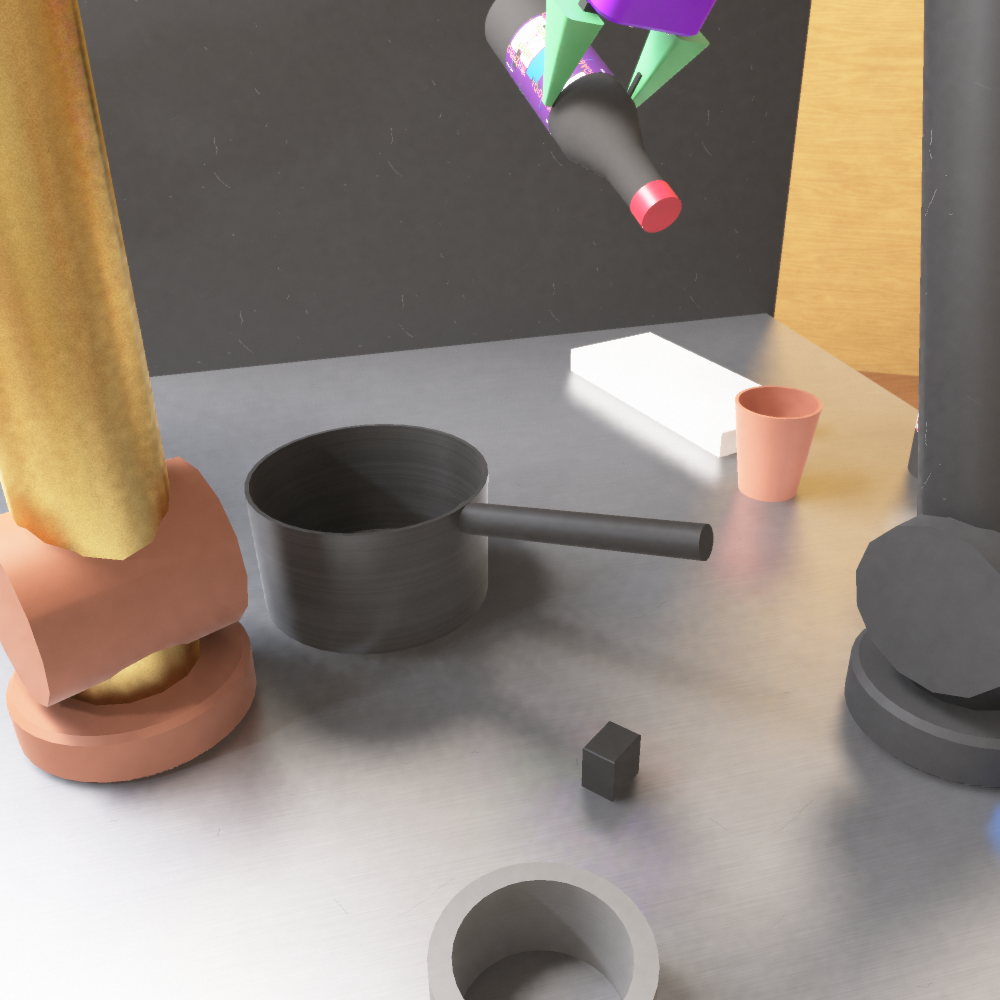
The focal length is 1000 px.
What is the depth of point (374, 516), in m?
0.809
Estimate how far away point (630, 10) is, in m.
0.635
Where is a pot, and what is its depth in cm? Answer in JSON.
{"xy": [409, 563], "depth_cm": 64.6}
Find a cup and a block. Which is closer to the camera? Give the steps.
Cup: pixel (773, 439), depth ≈ 81.4 cm
Block: pixel (610, 760), depth ≈ 54.1 cm
Depths: 54.1 < 81.4
Closer to the camera: block
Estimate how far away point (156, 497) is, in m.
0.549
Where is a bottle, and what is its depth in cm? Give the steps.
Location: (583, 112)
Opposite edges: (551, 135), (621, 85)
Apparent span = sqrt((621 - 551)^2 + (135 - 85)^2) = 86 px
Actual span ≈ 5.8 cm
Distance from the camera = focal length * actual span / apparent span = 1000 * 5.8 / 86 = 67.4 cm
